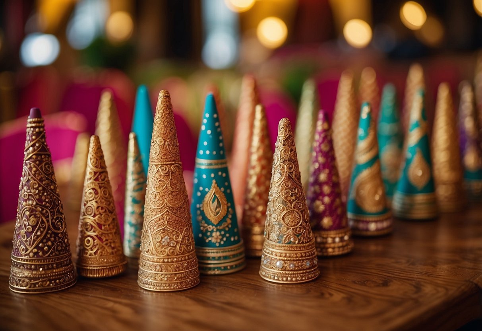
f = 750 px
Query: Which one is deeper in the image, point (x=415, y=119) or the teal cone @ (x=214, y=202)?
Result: Point (x=415, y=119) is deeper.
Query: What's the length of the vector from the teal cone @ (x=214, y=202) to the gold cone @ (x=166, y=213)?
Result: Around 49 mm.
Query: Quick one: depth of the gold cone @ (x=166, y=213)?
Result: Estimated at 571 mm.
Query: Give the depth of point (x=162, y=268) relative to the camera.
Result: Depth: 567 mm.
